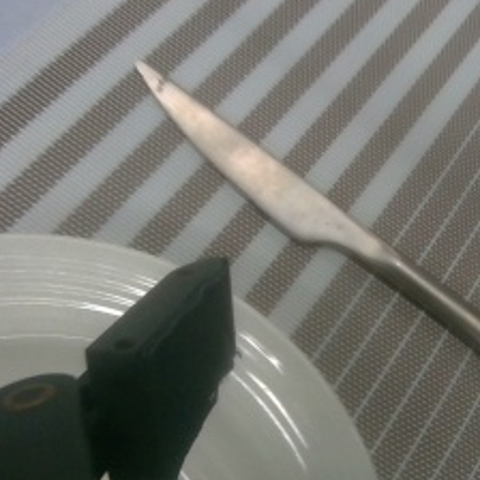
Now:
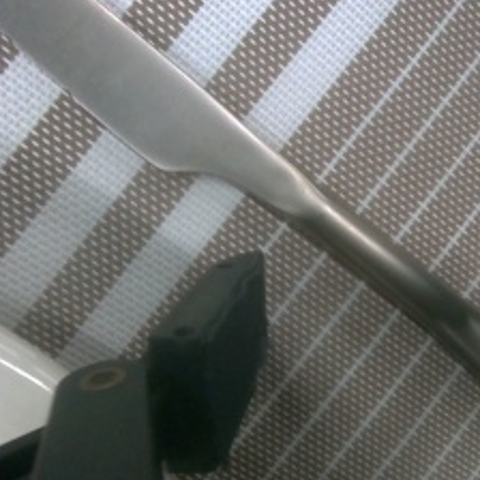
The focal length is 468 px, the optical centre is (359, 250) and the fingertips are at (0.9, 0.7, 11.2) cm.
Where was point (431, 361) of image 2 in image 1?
[473, 366]
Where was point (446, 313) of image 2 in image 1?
out of view
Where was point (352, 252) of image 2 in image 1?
[416, 290]
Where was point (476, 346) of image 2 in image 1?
out of view
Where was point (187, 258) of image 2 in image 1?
[314, 297]
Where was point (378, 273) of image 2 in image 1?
[433, 303]
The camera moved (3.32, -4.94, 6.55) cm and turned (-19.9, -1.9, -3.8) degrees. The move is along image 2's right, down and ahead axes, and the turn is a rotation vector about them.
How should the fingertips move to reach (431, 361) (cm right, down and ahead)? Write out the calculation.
Same point in image 1: (473, 366)
Lens distortion: small
With the camera's turn undone = (473, 366) rotated by (19.9, 1.9, 3.8) degrees = (484, 209)
Parallax in y = 209 − 361 = -152 px
Pixels from centre = 209 − 250 = -41 px
Depth = (focal length × move down − pixels from centre × move ahead) / parallax = (468 × (-4.94) − (-41) × 6.55) / (-152) = (-2311.92 − (-268.55)) / (-152) = -2043.37 / (-152) = 13.4 cm
Right of the camera = (x − centre x) × depth / focal length = (431 − 359) × 13.4 / 468 = 2.1 cm
Down from the camera = (y − centre y) × depth / focal length = (361 − 250) × 13.4 / 468 = 3.2 cm
From the fingertips = (right, down, depth) − fingertips = (2.1, 3.2, 13.4) − (0.9, 0.7, 11.2) = (1.2, 2.5, 2.2) cm
Is that point where the fingertips would close? no
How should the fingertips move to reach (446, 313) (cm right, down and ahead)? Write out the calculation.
Same point in image 1: out of view, so can't triangulate
Depth ≈ 12.9 cm
Right of the camera = (x − centre x) × depth / focal length = (446 − 359) × 12.9 / 468 = 2.4 cm
Down from the camera = (y − centre y) × depth / focal length = (313 − 250) × 12.9 / 468 = 1.7 cm
From the fingertips = (right, down, depth) − fingertips = (2.4, 1.7, 12.9) − (0.9, 0.7, 11.2) = (1.5, 1.0, 1.7) cm
Is that point where the fingertips would close? maybe
